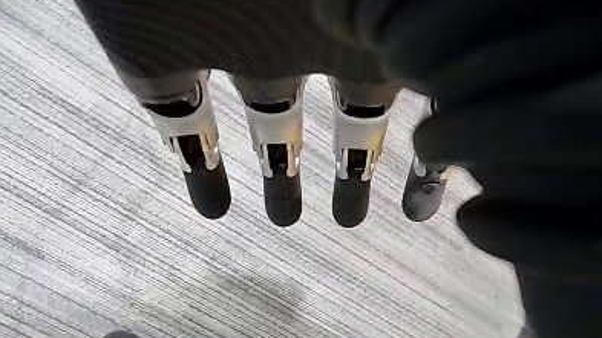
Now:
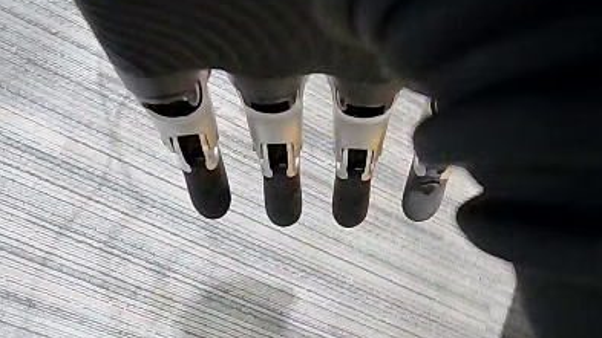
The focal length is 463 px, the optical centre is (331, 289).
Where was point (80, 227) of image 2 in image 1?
[99, 185]
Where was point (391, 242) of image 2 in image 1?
[407, 244]
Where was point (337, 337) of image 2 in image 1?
[341, 332]
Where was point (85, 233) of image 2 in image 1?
[103, 192]
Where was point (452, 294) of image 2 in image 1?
[464, 306]
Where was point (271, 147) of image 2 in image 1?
on the gripper
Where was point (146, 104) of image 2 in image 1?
on the gripper
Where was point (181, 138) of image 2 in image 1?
on the gripper
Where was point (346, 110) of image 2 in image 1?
on the gripper
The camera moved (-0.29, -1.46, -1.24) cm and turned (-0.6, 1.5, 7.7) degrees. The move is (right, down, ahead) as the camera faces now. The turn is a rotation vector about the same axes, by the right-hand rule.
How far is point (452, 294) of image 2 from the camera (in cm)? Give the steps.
Match in image 1: (464, 306)
Lens distortion: small
Without the rotation = (464, 306) rotated by (0.6, -1.5, -7.7) degrees = (452, 284)
Disparity in y = 284 - 294 = -10 px
Pixels from centre = 284 - 289 = -5 px
Depth = (focal length × move down - pixels from centre × move ahead) / disparity = (463 × (-1.46) - (-5) × (-1.24)) / (-10) = (-675.98 - 6.2) / (-10) = -682.18 / (-10) = 68.2 cm
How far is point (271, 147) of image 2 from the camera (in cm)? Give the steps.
Match in image 1: it moves with the camera, so can't triangulate
Depth by eye ≈ 16.9 cm
